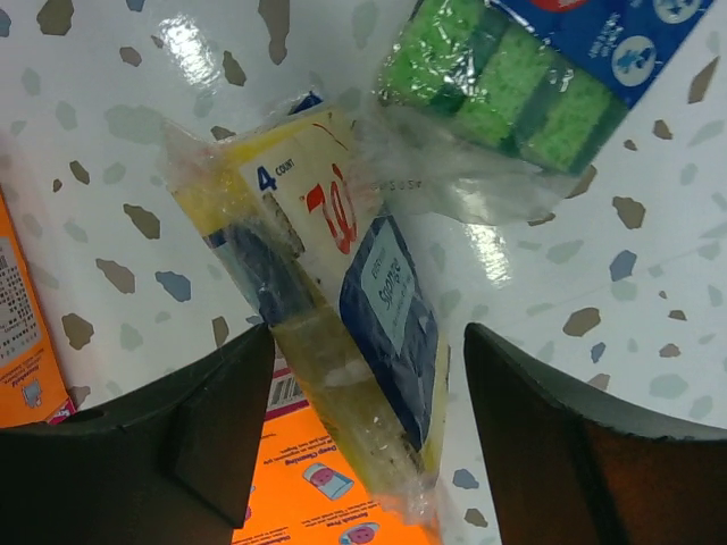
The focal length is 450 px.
Query: Between the spot at pixel x=239, y=32 and the spot at pixel x=524, y=433, which is nearer the lens?
Result: Closer: the spot at pixel x=524, y=433
Query: Compute the depth of the spot at pixel x=52, y=167 in camera coordinates. Measure in centimeters.
Result: Somewhere near 18.7 cm.
Query: What's the as-the-crow-flies distance from the spot at pixel x=88, y=208 to the spot at pixel x=524, y=433? Measure in centimeters.
Result: About 19.6 cm apart.
Query: How far off is the spot at pixel x=677, y=86 from whoever took this picture? Measure in centimeters.
Result: Roughly 18.0 cm.
Query: Which one's nearer, the spot at pixel x=381, y=284 or the spot at pixel x=88, y=208?
Result: The spot at pixel x=381, y=284 is nearer the lens.
